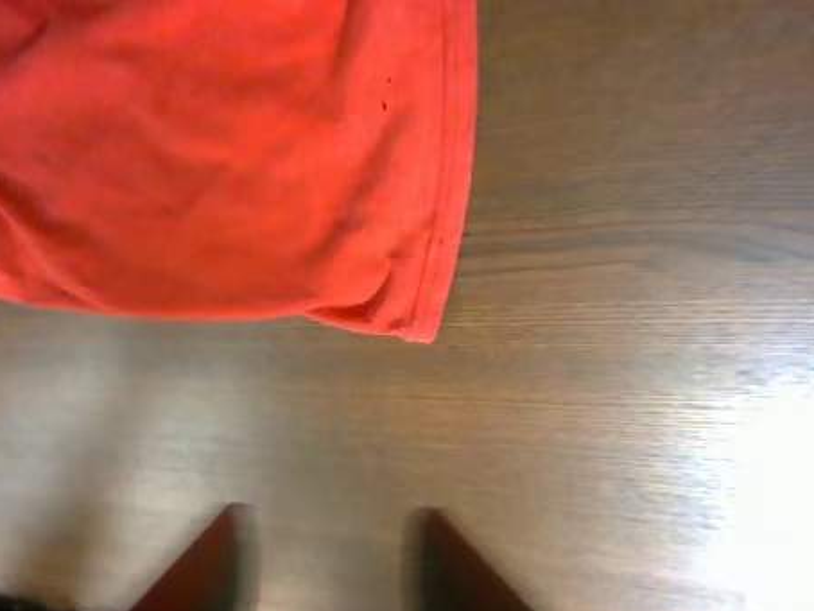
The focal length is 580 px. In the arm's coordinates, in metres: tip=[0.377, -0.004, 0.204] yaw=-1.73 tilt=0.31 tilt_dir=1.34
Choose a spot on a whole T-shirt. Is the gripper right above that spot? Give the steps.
Whole T-shirt: at (140, 158)
Going straight down, the gripper lands at: (465, 228)
Gap right in the image ≈ -0.178 m
Gap up in the image ≈ 0.025 m
Image right, in the arm's axes = (cos(yaw), sin(yaw)) = (cos(-1.73), sin(-1.73)) = (-0.159, -0.987)
Image up, in the arm's axes = (-sin(yaw), cos(yaw)) = (0.987, -0.159)
Move = gap right · image right + gap up · image up = -0.178 · (-0.159, -0.987) + 0.025 · (0.987, -0.159) = (0.053, 0.172) m
Target = tip + move = (0.377, -0.004) + (0.053, 0.172) = (0.430, 0.168) m
Length of the move = √(0.053² + 0.172²) = 0.180 m
Lined up (within 0.02 m)? 0.180 ≥ 0.02, so no
